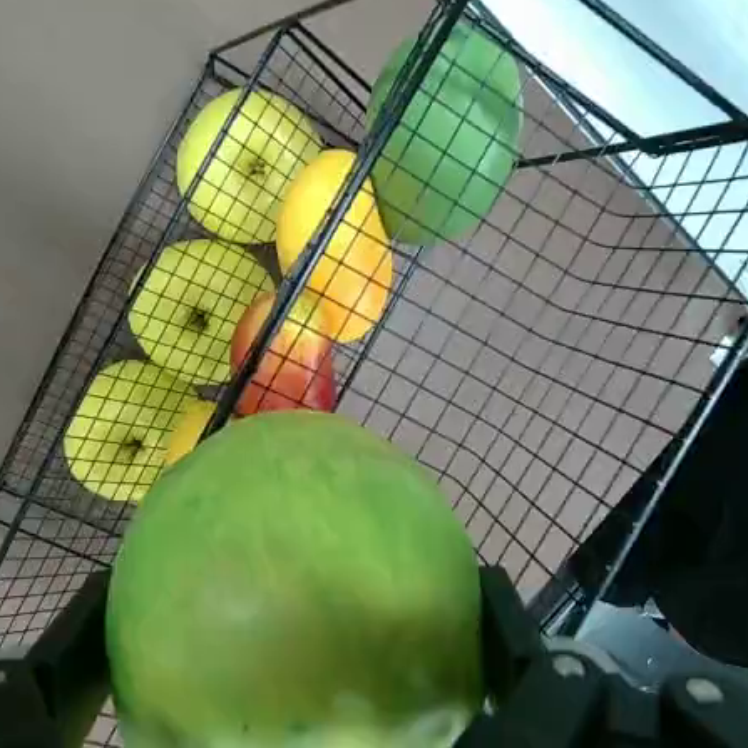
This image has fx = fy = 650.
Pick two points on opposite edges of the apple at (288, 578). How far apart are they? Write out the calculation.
Physical span ≈ 7.2 cm
Endpoints: (111, 578), (479, 578)
Span in pixels = 479 - 111 = 368 px
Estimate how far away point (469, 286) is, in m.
0.604
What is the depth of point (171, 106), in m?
0.527
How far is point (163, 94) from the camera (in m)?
0.524
